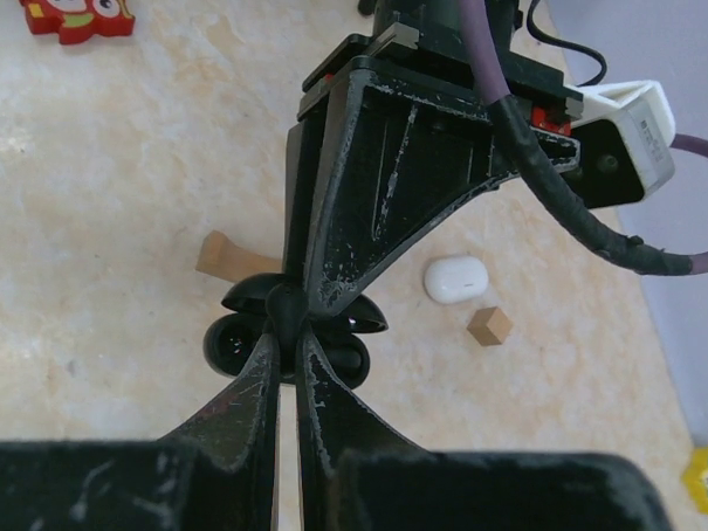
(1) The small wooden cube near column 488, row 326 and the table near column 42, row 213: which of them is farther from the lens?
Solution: the small wooden cube
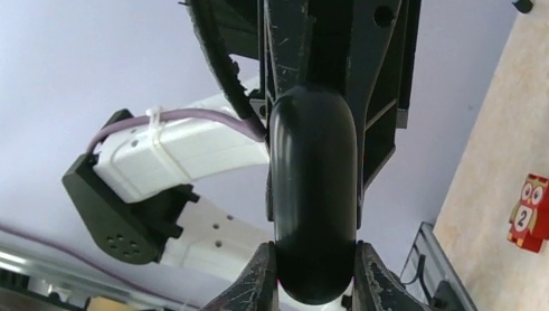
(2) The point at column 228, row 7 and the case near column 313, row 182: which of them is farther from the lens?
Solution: the point at column 228, row 7
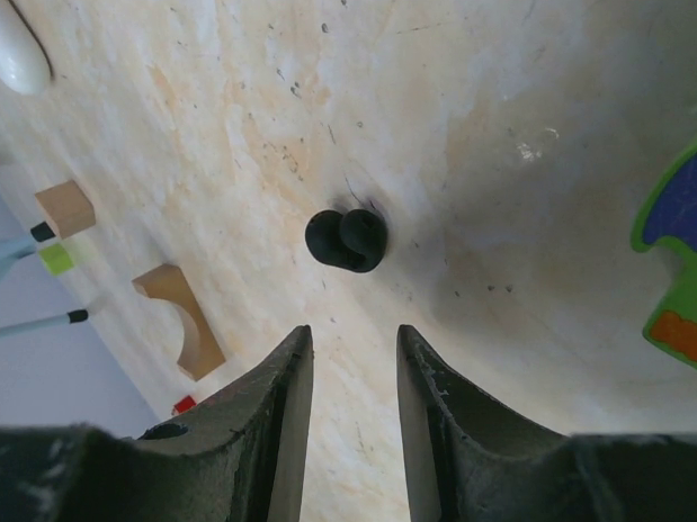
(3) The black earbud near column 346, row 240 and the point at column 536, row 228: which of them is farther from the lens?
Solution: the black earbud near column 346, row 240
